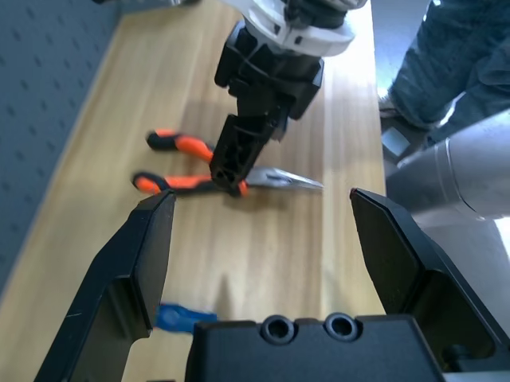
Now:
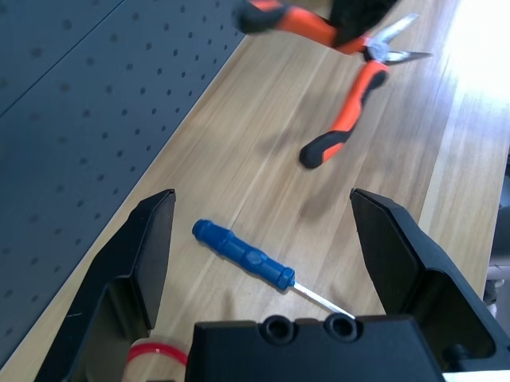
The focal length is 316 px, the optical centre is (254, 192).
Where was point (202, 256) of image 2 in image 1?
hidden
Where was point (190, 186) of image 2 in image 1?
[72, 249]
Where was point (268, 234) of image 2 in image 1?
[172, 275]
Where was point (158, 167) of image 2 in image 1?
[27, 238]
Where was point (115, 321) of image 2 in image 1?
on the gripper
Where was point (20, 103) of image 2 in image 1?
out of view
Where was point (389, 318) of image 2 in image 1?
on the gripper
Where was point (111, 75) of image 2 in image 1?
out of view
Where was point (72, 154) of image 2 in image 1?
out of view
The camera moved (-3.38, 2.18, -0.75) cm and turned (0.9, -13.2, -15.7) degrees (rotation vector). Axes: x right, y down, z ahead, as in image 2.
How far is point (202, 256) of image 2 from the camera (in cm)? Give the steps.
Match in image 1: hidden, so can't triangulate
Estimated depth ≈ 25.4 cm
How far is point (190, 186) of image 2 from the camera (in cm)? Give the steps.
Match in image 1: (72, 249)
Lens distortion: small
With the camera's turn undone = (72, 249) rotated by (-0.9, 13.2, 15.7) degrees = (150, 211)
Parallax in x = 150 - 190 = -40 px
Pixels from centre = 150 - 254 = -104 px
Depth = (focal length * move right - pixels from centre * move ahead) / parallax = (316 * (-3.38) - (-104) * (-0.75)) / (-40) = (-1068.08 - 78) / (-40) = -1146.08 / (-40) = 28.7 cm
